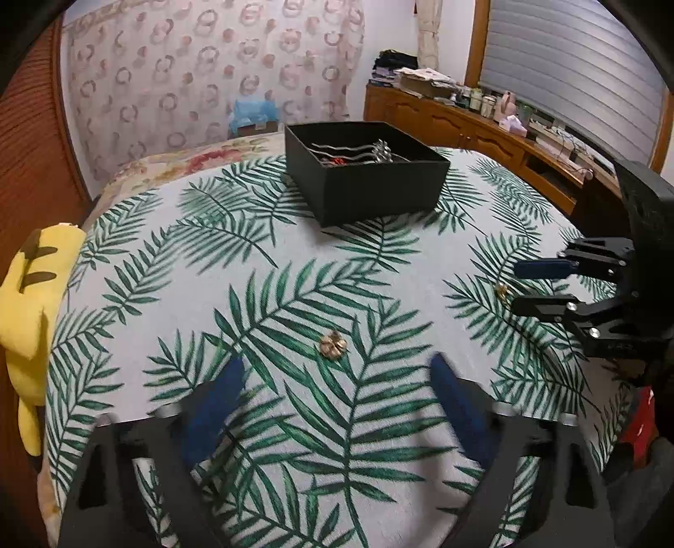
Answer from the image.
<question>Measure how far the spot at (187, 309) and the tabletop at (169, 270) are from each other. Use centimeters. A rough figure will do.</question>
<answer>5 centimetres</answer>
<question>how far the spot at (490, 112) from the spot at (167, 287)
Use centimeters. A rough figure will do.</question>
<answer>190 centimetres</answer>
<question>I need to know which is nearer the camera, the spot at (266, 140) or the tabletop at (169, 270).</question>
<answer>the tabletop at (169, 270)</answer>
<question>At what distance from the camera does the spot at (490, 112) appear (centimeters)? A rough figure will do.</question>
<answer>118 centimetres</answer>
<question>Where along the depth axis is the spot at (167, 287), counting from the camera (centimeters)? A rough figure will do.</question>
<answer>16 centimetres</answer>
